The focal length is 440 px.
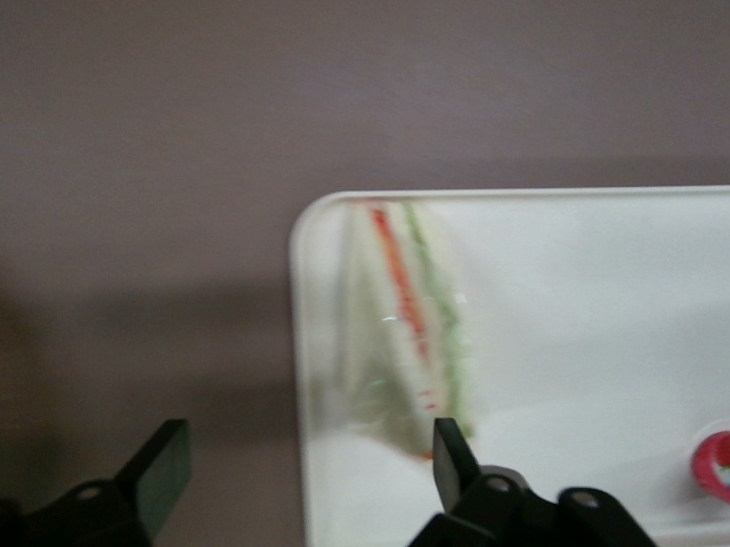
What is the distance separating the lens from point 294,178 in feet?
0.890

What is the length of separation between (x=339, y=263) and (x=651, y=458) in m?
0.271

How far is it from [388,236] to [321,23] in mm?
131

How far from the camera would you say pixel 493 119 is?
274 millimetres

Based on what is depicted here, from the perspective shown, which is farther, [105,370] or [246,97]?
[105,370]

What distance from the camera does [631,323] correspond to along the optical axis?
30.3 centimetres

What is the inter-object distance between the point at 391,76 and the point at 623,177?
16.3 cm

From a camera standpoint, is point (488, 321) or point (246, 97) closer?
point (246, 97)

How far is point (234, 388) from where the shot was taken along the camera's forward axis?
0.292 metres

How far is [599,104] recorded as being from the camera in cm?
27.8

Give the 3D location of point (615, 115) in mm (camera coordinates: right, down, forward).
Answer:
(157, -104, 280)

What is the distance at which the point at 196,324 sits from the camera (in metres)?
0.282

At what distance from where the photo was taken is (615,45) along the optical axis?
272 millimetres

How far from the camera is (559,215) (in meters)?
0.286

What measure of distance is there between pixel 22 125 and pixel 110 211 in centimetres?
6.5

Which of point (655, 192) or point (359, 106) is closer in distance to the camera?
point (359, 106)

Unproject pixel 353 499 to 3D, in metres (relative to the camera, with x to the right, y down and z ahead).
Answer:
(-0.011, 0.155, 0.309)

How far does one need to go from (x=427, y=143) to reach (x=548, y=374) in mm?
176

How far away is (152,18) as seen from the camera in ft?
0.820

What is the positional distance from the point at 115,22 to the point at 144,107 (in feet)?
0.155

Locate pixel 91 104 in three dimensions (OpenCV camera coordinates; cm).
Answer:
(-16.0, -10.2, 25.5)
